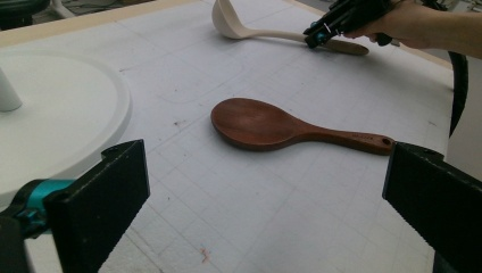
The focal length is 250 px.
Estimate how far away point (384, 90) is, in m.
0.387
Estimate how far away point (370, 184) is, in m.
0.248
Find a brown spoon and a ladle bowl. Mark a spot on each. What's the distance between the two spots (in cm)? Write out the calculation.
Brown spoon: pixel (254, 124), depth ≈ 27.2 cm
Ladle bowl: pixel (226, 21), depth ≈ 38.1 cm
Difference across the image ≈ 16.9 cm
Depth difference = 38.1 - 27.2 = 10.9 cm
Distance = √(difference across the image² + depth difference²) = √(16.9² + 10.9²) = 20.1 cm
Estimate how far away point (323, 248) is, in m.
0.195
